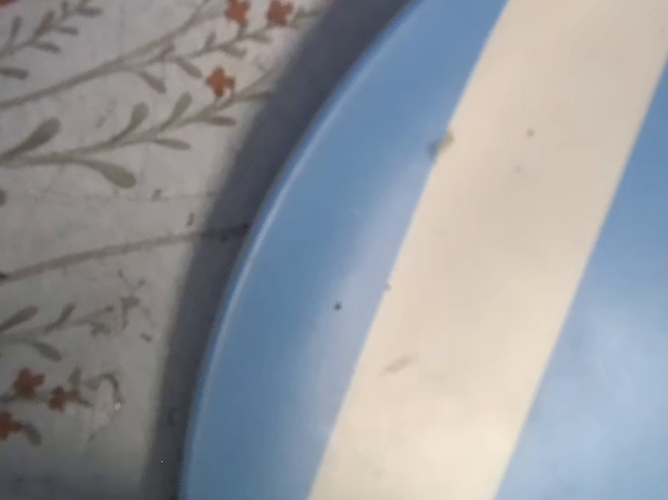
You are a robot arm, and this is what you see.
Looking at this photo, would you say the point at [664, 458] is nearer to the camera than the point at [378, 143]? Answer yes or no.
no
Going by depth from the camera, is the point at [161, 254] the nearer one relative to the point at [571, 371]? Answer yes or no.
yes
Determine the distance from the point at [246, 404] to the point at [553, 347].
It's about 4.9 cm.
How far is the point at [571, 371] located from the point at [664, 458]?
Looks like 2.2 cm.
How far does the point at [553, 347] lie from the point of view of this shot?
Close to 10.8 cm.
